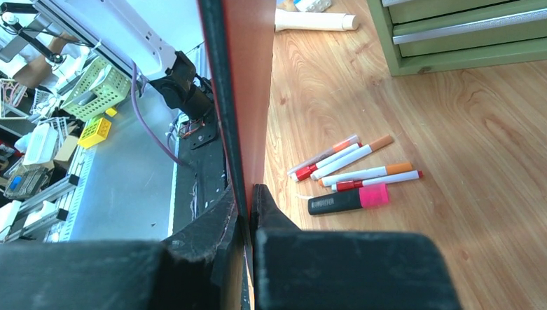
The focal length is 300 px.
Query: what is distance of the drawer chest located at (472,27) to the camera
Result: 359 mm
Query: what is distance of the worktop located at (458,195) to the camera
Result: 344 mm
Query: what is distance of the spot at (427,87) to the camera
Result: 433 mm
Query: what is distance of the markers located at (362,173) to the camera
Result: 406 mm
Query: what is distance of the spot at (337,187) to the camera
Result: 409 mm
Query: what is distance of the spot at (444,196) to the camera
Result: 351 mm
